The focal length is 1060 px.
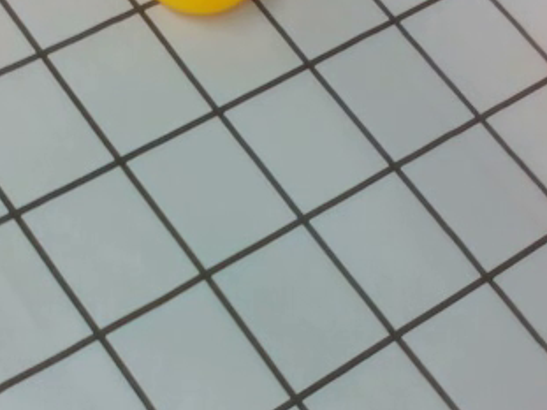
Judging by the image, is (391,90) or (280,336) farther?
(391,90)

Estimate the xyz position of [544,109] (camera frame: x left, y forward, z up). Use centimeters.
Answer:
(-9.4, 39.3, 3.3)

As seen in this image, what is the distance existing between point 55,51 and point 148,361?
11.6 centimetres

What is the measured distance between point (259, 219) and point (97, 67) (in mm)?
77

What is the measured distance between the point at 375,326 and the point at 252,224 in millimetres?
51

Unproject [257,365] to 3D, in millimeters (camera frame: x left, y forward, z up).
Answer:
(4, 320, -48)

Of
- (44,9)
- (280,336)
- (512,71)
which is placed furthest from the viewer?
(512,71)

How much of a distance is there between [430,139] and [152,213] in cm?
10.2

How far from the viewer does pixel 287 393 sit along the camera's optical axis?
0.317m

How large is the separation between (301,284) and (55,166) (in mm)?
87

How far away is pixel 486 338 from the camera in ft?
1.122

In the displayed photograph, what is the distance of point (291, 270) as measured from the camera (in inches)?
13.33

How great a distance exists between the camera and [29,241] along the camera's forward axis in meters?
0.323

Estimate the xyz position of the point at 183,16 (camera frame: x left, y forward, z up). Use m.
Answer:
(0.032, 0.380, 0.066)

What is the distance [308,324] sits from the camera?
0.330m

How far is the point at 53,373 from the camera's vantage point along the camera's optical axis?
0.995ft

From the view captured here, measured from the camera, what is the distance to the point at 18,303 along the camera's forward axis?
1.023ft

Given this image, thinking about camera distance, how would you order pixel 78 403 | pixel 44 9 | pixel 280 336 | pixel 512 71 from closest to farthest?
1. pixel 78 403
2. pixel 280 336
3. pixel 44 9
4. pixel 512 71

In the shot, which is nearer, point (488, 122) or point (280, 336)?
point (280, 336)

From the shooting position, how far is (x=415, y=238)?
0.355 meters

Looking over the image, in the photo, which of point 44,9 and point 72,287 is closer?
point 72,287

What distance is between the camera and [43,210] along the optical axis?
0.330 meters

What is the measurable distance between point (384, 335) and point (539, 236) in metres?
0.068
